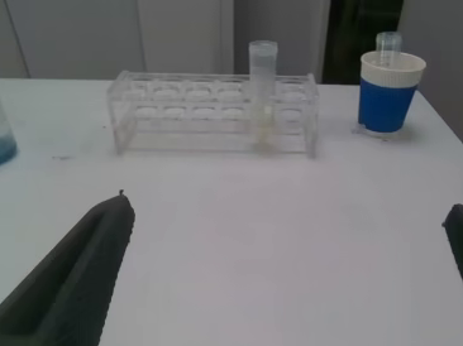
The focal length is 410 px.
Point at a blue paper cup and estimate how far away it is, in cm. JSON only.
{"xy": [388, 83], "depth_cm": 48.9}
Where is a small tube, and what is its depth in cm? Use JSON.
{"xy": [388, 38], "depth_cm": 51.7}
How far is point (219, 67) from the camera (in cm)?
111.5
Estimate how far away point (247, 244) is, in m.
0.370
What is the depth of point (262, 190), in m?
0.437
